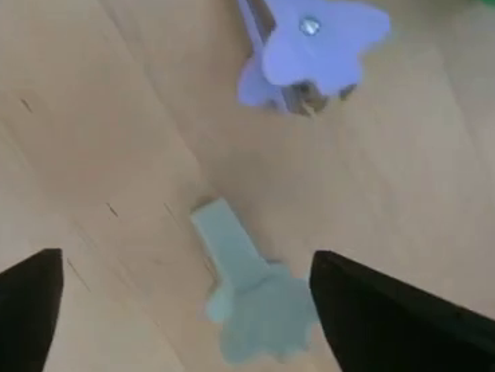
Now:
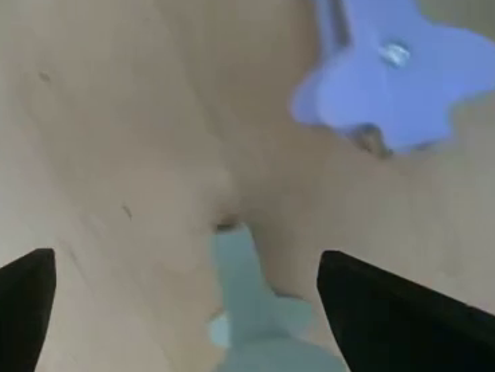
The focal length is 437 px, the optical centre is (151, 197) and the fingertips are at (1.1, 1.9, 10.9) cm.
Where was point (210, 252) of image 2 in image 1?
[193, 232]
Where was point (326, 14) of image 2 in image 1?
[249, 13]
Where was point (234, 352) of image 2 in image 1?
[238, 307]
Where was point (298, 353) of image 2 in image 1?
[290, 291]
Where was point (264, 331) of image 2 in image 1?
[261, 279]
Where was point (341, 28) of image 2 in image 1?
[265, 19]
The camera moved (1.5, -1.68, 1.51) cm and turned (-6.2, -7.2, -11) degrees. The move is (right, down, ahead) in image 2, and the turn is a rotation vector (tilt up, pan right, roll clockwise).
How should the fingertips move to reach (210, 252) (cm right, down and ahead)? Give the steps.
Same point in image 1: (193, 232)
Lens distortion: small
Without the rotation = (193, 232) rotated by (6.2, 7.2, 11) degrees = (246, 198)
Parallax in y = 198 − 252 = -54 px
Pixels from centre = 198 − 197 = 1 px
Depth = (focal length × move down − pixels from centre × move ahead) / parallax = (437 × (-1.68) − 1 × 1.51) / (-54) = (-734.16 − 1.51) / (-54) = -735.67 / (-54) = 13.6 cm
Right of the camera = (x − centre x) × depth / focal length = (210 − 151) × 13.6 / 437 = 1.8 cm
Down from the camera = (y − centre y) × depth / focal length = (252 − 197) × 13.6 / 437 = 1.7 cm
From the fingertips = (right, down, depth) − fingertips = (1.8, 1.7, 13.6) − (1.1, 1.9, 10.9) = (0.7, -0.2, 2.7) cm
If I closed now, would that point be between the fingertips? no
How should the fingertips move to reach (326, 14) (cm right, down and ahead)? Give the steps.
Same point in image 1: (249, 13)
Lens distortion: small
Without the rotation = (249, 13) rotated by (6.2, 7.2, 11) degrees = (357, -25)
Parallax in y = -25 − 14 = -39 px
Pixels from centre = -25 − 197 = -222 px
Depth = (focal length × move down − pixels from centre × move ahead) / parallax = (437 × (-1.68) − (-222) × 1.51) / (-39) = (-734.16 − (-335.22)) / (-39) = -398.94 / (-39) = 10.2 cm
Right of the camera = (x − centre x) × depth / focal length = (326 − 151) × 10.2 / 437 = 4.1 cm
Down from the camera = (y − centre y) × depth / focal length = (14 − 197) × 10.2 / 437 = -4.3 cm
From the fingertips = (right, down, depth) − fingertips = (4.1, -4.3, 10.2) − (1.1, 1.9, 10.9) = (3.0, -6.2, -0.7) cm
If I closed now, would that point be between the fingertips? no
